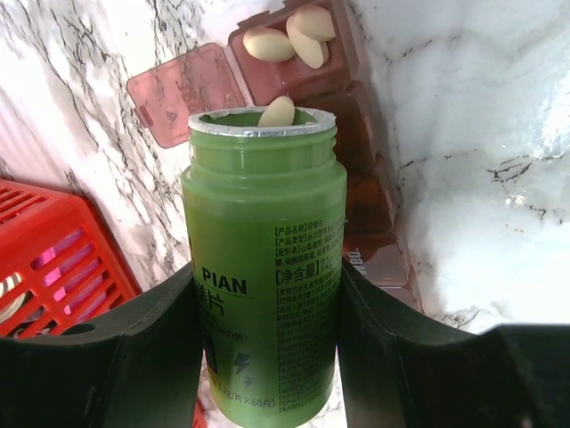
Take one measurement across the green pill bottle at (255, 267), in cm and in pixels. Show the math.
True size ~ 4.3 cm
Endpoints: (194, 267), (340, 267)
Size in the image = 340 - 194 = 146 px
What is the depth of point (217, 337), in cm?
10.7
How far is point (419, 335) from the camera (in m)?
0.066
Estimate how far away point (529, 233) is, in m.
0.136
